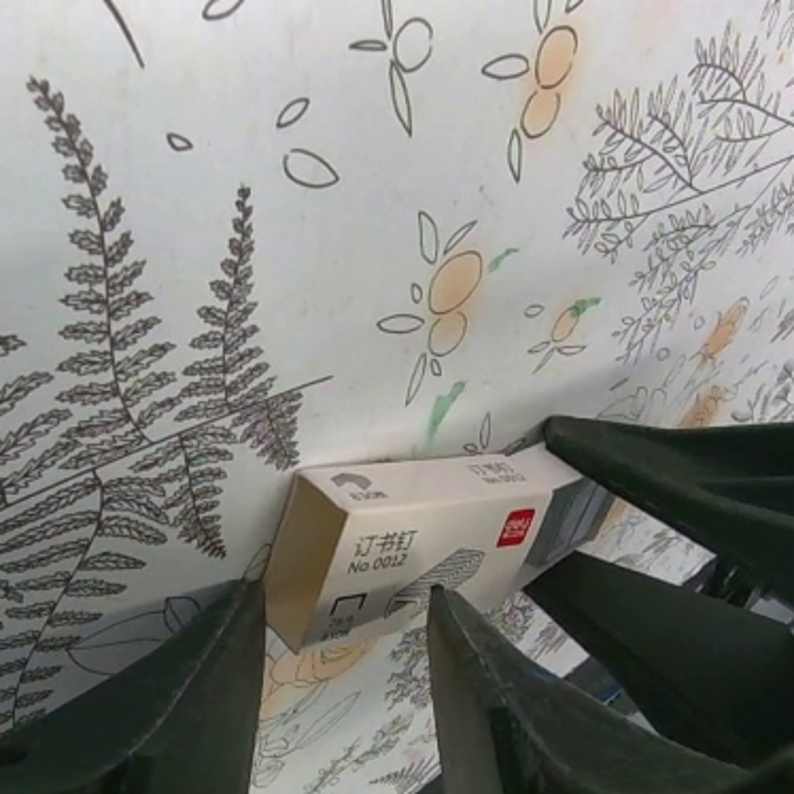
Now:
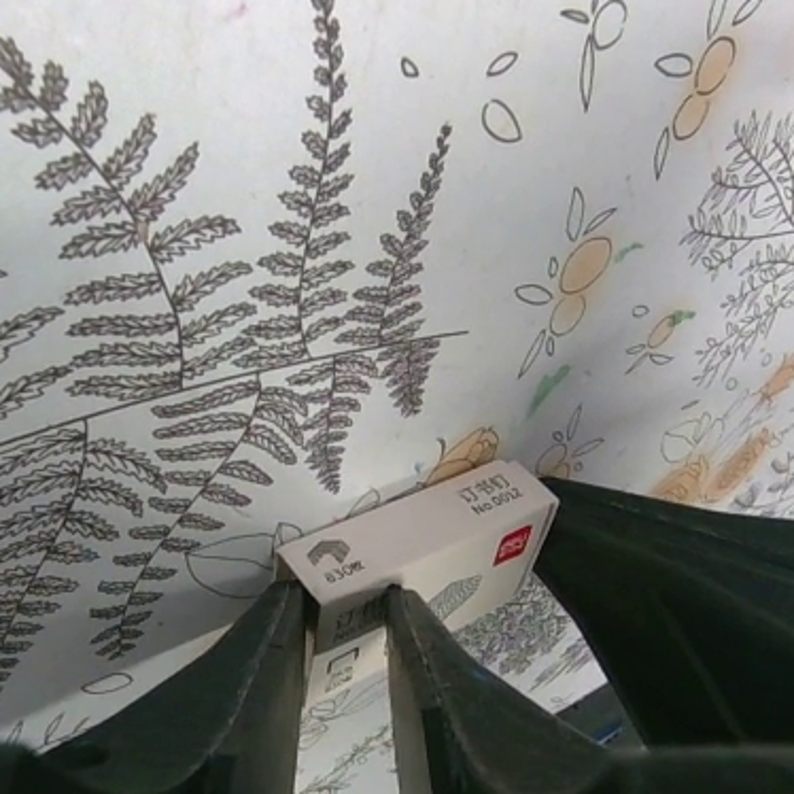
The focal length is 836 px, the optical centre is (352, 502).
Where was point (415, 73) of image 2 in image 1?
[187, 145]
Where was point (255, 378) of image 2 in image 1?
[92, 475]
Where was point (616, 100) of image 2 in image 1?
[445, 117]
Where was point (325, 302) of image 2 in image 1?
[152, 387]
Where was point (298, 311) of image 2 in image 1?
[121, 402]
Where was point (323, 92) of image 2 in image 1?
[81, 189]
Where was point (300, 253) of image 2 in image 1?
[105, 348]
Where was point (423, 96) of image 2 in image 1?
[205, 165]
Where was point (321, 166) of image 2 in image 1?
[103, 261]
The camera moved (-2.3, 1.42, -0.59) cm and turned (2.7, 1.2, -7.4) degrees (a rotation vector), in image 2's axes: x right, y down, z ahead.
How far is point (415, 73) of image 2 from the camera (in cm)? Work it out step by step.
In image 1: (187, 145)
Lens distortion: small
Corrected for the turn = (187, 145) rotated by (-2.7, -1.2, 7.4) degrees = (216, 170)
Disparity in x = 216 - 415 = -199 px
Pixels from centre = 216 - 352 = -136 px
Depth = (focal length * move right - pixels from centre * move ahead) / disparity = (836 * (-2.3) - (-136) * (-0.59)) / (-199) = (-1922.8 - 80.24) / (-199) = -2003.04 / (-199) = 10.1 cm
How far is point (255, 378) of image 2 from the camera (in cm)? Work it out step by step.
In image 1: (92, 475)
Lens distortion: small
Corrected for the turn = (92, 475) rotated by (-2.7, -1.2, 7.4) degrees = (76, 480)
Disparity in x = 76 - 255 = -179 px
Pixels from centre = 76 - 352 = -276 px
Depth = (focal length * move right - pixels from centre * move ahead) / disparity = (836 * (-2.3) - (-276) * (-0.59)) / (-179) = (-1922.8 - 162.84) / (-179) = -2085.64 / (-179) = 11.7 cm
